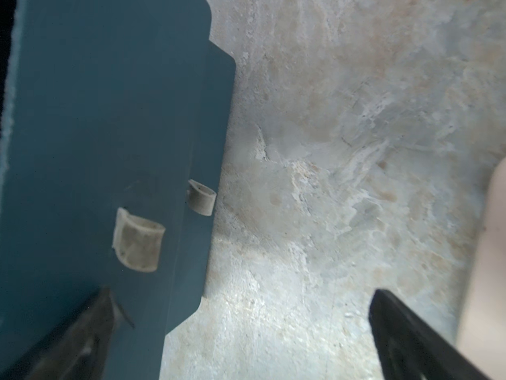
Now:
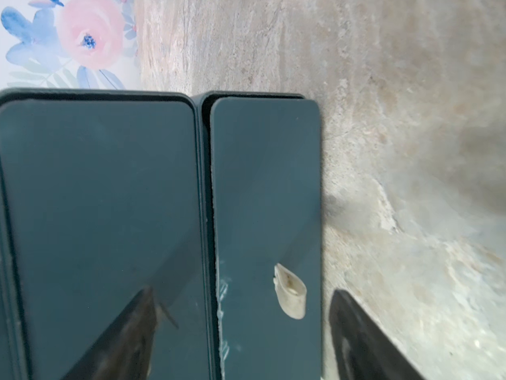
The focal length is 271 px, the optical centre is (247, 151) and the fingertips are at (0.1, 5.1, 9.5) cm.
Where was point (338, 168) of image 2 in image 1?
[231, 116]
